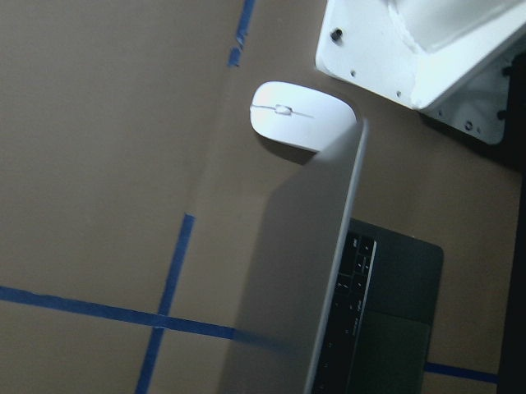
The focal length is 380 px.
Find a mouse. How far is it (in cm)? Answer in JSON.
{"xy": [300, 116], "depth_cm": 36.0}
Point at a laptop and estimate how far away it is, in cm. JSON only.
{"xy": [337, 308], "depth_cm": 34.8}
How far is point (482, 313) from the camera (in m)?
0.432
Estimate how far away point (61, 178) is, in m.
0.301
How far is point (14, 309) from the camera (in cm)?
28.2
